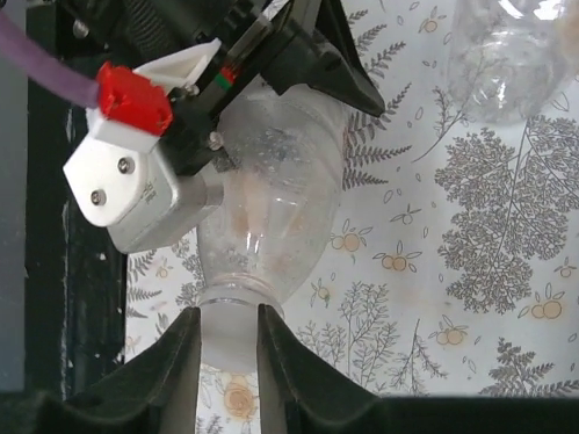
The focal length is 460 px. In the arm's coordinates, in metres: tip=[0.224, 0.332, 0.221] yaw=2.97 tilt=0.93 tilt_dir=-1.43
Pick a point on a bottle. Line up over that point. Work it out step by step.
Bottle: pixel (528, 31)
Going straight down, the gripper lands at: (338, 283)
Offset right in the picture ≈ 0.120 m
Offset up in the picture ≈ 0.163 m
Picture right, in the arm's axes = (cos(yaw), sin(yaw)) = (cos(2.97), sin(2.97)) = (-0.985, 0.171)
Picture up, in the arm's axes = (-sin(yaw), cos(yaw)) = (-0.171, -0.985)
Move = offset right · picture right + offset up · picture up = 0.120 · (-0.985, 0.171) + 0.163 · (-0.171, -0.985) = (-0.146, -0.140) m
New position = tip + move = (0.224, 0.332) + (-0.146, -0.140) = (0.078, 0.192) m
Length of the move = √((-0.146)² + (-0.140)²) = 0.202 m
Lined up before the move (within 0.02 m)? 0.202 ≥ 0.02, so no
